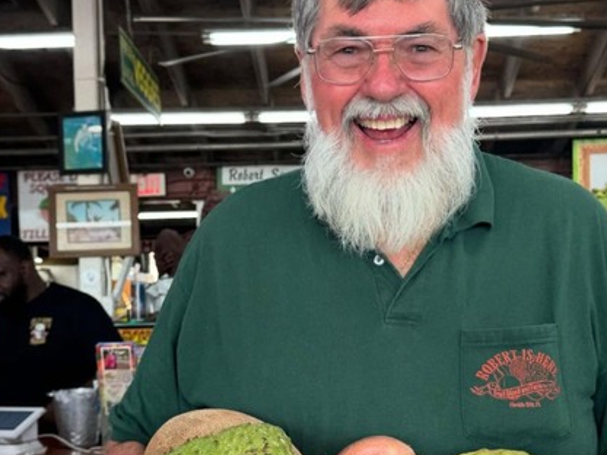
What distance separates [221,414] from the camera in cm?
141

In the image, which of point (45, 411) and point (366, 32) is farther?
point (45, 411)

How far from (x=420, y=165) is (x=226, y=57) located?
10.4 m

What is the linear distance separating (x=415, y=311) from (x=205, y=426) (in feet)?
1.15

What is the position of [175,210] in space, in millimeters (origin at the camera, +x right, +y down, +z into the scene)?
(-1783, -235, 14573)

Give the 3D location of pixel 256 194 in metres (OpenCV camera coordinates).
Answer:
(-0.08, -0.06, 1.75)

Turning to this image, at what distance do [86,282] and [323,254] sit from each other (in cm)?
529

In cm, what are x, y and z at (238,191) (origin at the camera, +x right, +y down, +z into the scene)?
(-11, -6, 182)

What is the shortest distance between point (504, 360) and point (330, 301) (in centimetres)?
27

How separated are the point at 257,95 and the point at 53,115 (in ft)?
8.16

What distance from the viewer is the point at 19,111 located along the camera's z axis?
40.9ft

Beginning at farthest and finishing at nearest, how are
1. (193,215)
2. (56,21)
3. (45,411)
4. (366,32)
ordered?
(193,215) → (56,21) → (45,411) → (366,32)

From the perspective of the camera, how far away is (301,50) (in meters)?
1.62

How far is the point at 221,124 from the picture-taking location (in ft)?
43.5

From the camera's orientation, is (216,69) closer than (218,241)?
No

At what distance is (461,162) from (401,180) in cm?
10

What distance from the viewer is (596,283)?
156 cm

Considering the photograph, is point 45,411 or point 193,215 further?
point 193,215

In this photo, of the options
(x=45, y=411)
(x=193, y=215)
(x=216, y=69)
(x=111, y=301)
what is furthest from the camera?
(x=193, y=215)

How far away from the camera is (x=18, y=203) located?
13694 mm

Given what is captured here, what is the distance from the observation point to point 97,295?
6.72 metres

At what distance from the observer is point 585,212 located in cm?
160

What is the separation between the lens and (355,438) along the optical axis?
149cm
